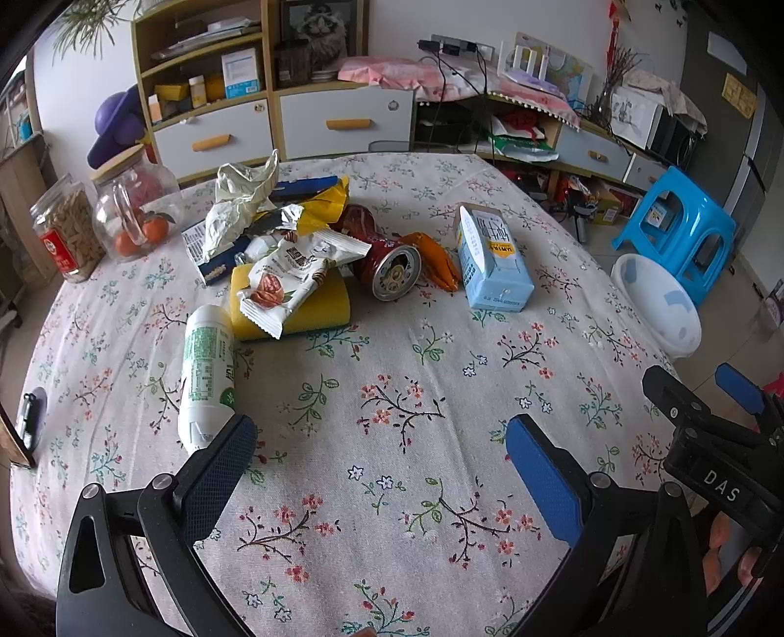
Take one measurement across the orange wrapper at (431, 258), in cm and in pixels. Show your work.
True span: about 6.5 cm
Edge pixels: (412, 232), (456, 291)
Span in the image = sqrt((456 - 412)^2 + (291 - 232)^2) = 74 px
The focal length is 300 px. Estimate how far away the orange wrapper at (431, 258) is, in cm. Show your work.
Distance = focal length * true span / span in the image = 300 * 6.5 / 74 = 26.4 cm
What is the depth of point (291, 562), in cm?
12.1
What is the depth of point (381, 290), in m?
0.227
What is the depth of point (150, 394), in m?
0.176
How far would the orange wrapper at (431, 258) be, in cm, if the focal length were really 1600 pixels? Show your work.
Distance = focal length * true span / span in the image = 1600 * 6.5 / 74 = 140.5 cm
